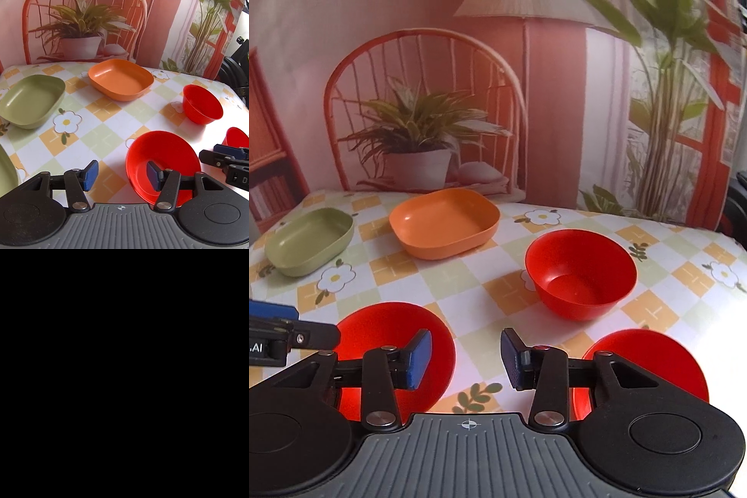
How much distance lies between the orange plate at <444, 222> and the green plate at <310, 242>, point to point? 0.230 meters.
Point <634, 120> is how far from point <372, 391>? 0.604 meters.
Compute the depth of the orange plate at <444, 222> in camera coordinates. 0.437 meters.
